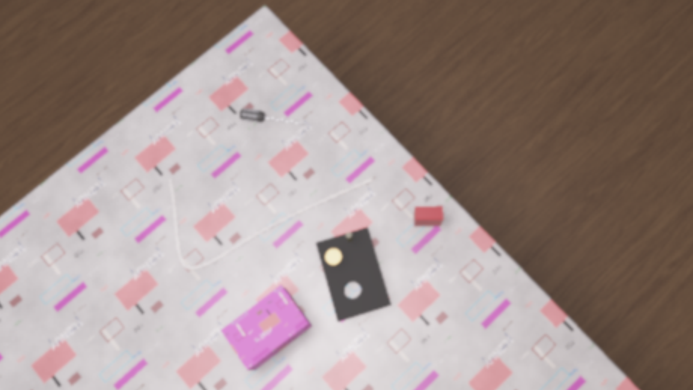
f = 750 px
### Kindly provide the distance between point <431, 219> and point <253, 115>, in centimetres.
34.0 centimetres

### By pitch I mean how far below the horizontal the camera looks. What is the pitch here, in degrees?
77°

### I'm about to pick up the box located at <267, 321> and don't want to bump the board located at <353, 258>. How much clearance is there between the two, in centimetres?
3.8 centimetres

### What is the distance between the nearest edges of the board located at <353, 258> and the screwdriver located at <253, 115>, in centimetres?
19.2 centimetres

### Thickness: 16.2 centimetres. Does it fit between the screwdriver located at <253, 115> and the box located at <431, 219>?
Yes

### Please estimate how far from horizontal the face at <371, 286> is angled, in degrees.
0°

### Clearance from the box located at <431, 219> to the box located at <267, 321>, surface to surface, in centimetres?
21.7 centimetres

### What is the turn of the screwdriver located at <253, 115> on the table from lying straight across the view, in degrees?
10°

